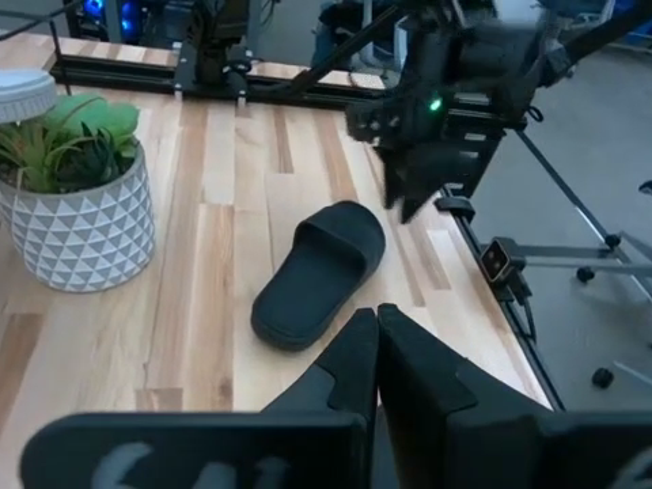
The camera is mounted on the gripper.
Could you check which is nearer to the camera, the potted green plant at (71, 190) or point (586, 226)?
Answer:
potted green plant at (71, 190)
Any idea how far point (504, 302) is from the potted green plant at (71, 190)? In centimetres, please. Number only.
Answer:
48.2
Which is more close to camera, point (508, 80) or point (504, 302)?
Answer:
point (508, 80)
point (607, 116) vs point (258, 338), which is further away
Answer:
point (607, 116)
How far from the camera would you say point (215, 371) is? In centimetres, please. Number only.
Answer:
41.2
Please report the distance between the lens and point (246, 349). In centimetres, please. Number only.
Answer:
43.4
